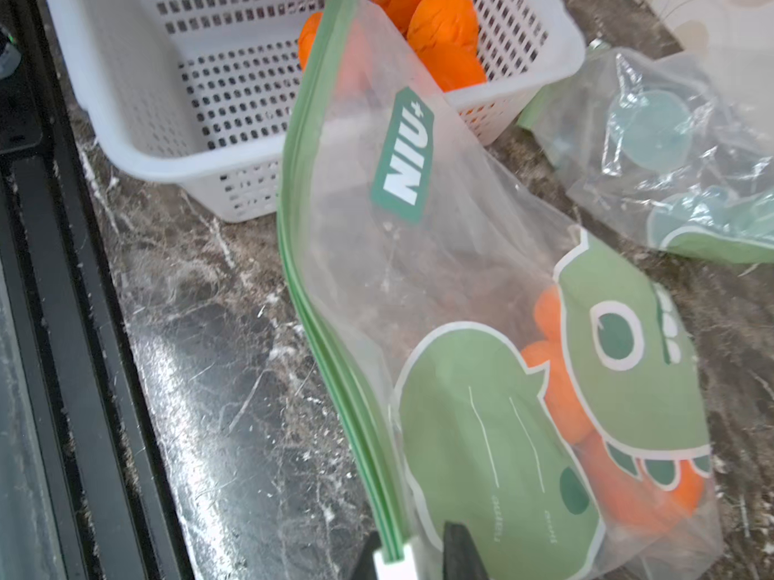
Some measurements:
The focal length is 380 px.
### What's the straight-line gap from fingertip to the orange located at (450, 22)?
Something like 15 in.

